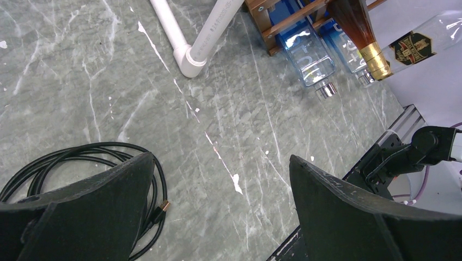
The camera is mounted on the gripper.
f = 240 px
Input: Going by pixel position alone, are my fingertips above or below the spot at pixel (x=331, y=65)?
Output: below
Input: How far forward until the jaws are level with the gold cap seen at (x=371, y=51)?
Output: 0.290 meters
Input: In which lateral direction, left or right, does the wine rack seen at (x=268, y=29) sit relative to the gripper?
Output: right
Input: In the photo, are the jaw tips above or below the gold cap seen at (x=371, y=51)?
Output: below
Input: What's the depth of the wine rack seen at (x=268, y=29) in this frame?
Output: 0.381 meters
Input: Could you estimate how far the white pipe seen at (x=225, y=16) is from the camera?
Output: 0.270 meters
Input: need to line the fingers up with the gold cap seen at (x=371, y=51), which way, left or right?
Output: right
